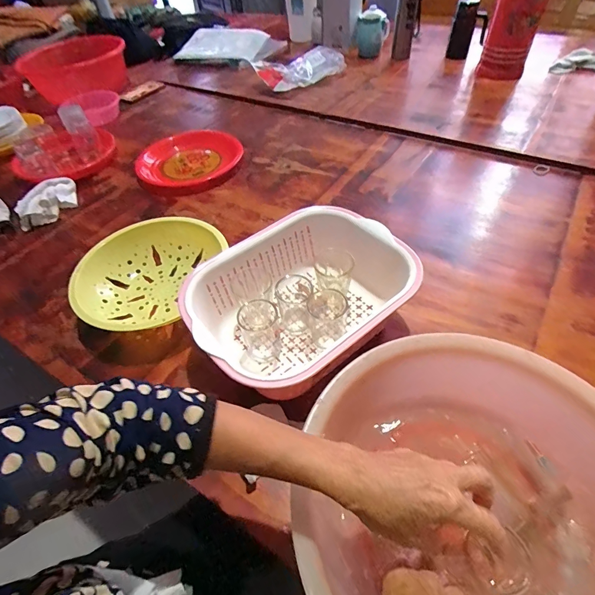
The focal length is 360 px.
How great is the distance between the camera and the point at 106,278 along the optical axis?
637mm

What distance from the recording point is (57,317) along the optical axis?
627 mm

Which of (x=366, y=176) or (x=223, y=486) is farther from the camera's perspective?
(x=366, y=176)

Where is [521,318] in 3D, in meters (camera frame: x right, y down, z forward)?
(0.341, 0.032, 0.549)

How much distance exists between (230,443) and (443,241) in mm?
571

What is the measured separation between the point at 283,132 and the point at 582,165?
73.2 centimetres

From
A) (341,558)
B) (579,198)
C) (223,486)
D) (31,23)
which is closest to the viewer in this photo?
(341,558)

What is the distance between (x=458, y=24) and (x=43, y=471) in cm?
153.6

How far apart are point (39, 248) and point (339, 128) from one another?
79.2 centimetres

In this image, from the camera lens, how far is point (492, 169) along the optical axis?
0.824 m

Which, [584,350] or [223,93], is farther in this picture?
[223,93]

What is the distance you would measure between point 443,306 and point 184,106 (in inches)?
42.83

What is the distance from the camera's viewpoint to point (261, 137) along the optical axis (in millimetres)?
1080

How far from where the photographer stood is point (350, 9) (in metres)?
1.264

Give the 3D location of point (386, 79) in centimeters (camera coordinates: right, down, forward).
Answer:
(30.7, -75.5, 124.8)

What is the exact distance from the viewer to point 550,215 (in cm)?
70.6

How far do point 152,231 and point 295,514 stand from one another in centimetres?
55.0

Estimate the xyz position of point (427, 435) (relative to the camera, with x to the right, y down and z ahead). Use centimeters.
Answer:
(15.9, 16.9, 44.1)

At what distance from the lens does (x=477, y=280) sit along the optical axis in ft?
1.984

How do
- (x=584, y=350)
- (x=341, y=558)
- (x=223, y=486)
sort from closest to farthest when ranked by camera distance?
(x=341, y=558) < (x=223, y=486) < (x=584, y=350)

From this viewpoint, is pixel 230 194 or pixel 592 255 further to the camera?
pixel 230 194

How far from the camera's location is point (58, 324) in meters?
0.620

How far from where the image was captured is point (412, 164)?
85.3 cm
